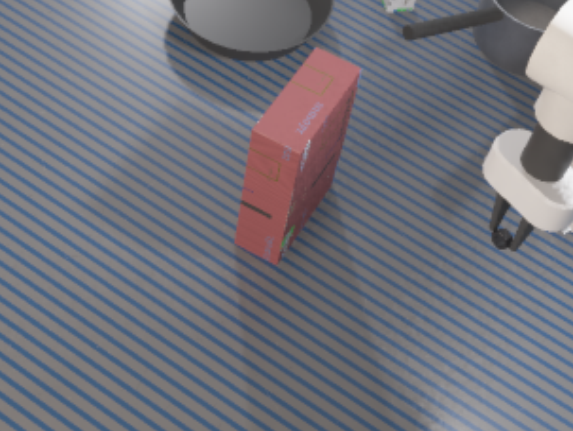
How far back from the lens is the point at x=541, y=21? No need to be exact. 6 ft
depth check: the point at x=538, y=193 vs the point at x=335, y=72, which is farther The point at x=335, y=72
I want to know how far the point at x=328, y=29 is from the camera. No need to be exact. 5 ft
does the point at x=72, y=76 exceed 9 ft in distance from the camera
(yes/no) No
